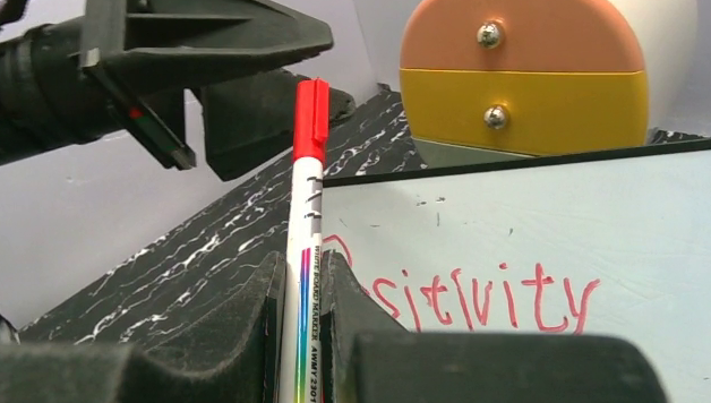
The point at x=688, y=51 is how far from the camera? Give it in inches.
18 in.

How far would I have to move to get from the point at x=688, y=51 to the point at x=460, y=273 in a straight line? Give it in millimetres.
About 349 mm.

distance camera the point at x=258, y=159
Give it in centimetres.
Close to 24 cm.

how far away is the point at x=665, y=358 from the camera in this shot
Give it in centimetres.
Close to 25 cm.

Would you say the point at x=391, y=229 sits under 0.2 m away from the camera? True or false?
False

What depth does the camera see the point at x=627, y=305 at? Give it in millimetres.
256 mm or so.

